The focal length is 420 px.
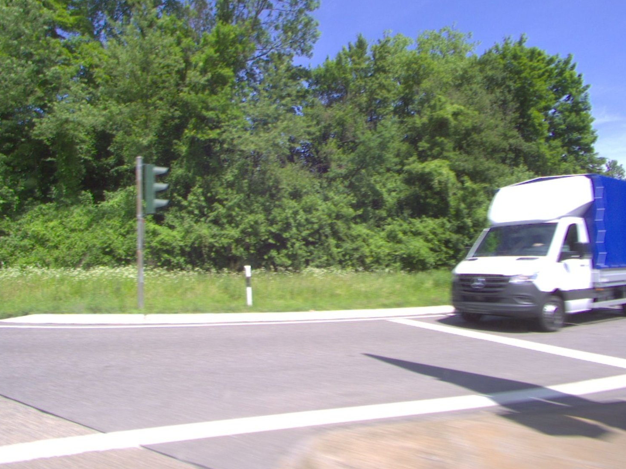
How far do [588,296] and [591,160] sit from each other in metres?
39.0

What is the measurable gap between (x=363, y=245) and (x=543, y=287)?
14.9 metres

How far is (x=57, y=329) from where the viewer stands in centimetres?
800

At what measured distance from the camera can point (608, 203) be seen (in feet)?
31.2

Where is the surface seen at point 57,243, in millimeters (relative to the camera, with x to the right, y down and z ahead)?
(-11788, 387, 18783)

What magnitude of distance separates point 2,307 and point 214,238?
10398 millimetres

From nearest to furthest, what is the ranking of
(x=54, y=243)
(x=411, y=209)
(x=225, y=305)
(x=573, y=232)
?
(x=573, y=232), (x=225, y=305), (x=54, y=243), (x=411, y=209)

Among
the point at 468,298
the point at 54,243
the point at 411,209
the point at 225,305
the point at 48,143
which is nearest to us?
the point at 468,298

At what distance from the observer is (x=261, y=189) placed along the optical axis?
869 inches

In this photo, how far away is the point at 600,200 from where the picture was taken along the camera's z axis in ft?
30.3

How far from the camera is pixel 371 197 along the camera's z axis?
2652 centimetres

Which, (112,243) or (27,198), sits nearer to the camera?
(112,243)

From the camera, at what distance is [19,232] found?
18560 mm

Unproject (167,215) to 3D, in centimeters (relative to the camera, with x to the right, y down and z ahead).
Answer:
(-724, -92, 2058)

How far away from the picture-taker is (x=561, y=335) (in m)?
8.09

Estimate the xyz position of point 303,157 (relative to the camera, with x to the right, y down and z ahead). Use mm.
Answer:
(-713, -5103, 29187)

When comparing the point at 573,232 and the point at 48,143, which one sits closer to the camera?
the point at 573,232

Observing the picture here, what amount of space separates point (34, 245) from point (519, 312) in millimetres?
20175

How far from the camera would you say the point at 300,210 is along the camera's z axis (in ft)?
72.3

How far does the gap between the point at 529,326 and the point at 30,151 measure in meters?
22.7

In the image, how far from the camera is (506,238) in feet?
34.6

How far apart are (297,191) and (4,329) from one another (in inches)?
664

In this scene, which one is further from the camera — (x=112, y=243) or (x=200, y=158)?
(x=200, y=158)
